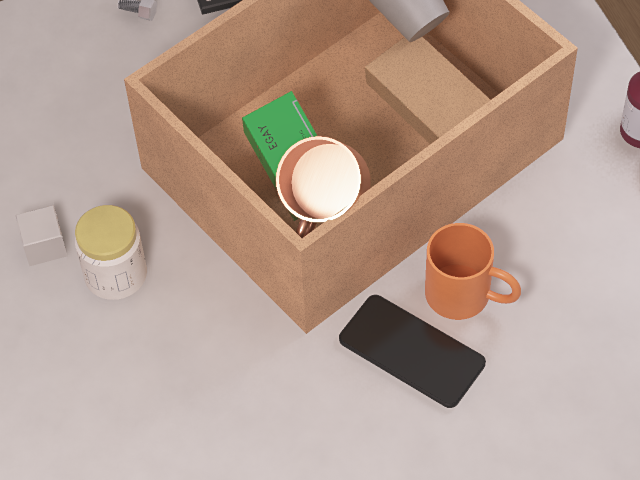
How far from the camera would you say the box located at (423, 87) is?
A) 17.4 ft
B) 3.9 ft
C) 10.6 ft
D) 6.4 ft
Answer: D
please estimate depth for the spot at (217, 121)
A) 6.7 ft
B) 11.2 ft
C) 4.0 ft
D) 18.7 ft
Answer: A
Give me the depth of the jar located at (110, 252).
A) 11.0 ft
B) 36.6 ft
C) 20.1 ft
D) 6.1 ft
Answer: D
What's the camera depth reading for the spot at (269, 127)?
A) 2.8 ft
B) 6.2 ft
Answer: B
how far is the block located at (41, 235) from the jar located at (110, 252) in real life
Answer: 0.4 ft.
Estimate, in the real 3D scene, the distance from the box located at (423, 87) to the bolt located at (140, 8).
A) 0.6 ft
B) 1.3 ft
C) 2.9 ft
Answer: B
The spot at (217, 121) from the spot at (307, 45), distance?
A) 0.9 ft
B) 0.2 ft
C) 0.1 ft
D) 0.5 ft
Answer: D
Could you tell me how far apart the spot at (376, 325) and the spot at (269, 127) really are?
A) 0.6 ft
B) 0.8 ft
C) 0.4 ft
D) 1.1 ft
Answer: B
